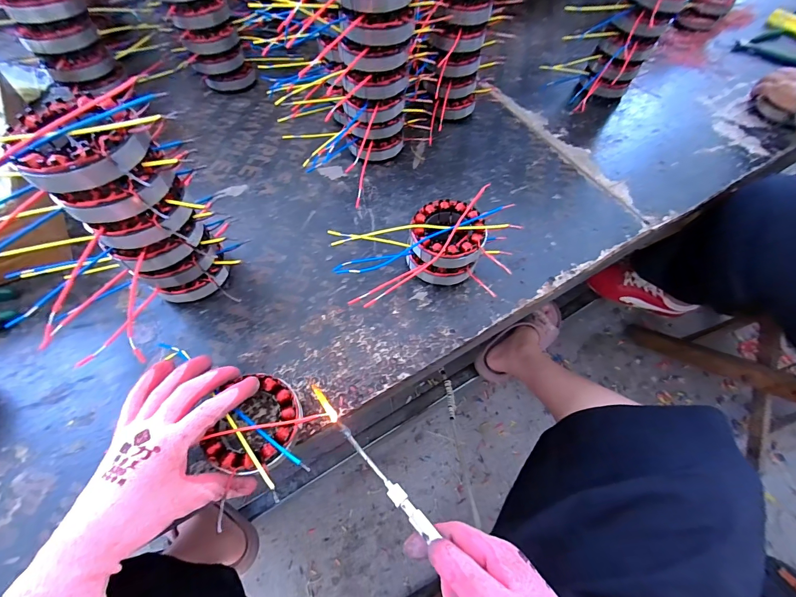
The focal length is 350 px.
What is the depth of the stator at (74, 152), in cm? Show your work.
Edge pixels: (10, 162), (149, 150)
True size ≈ 10.4 cm
Size in pixels = √((149 - 10)² + (162 - 150)²) = 140 px
Depth = focal length × true size / size in pixels = 350 × 10.4 / 140 = 26.0 cm
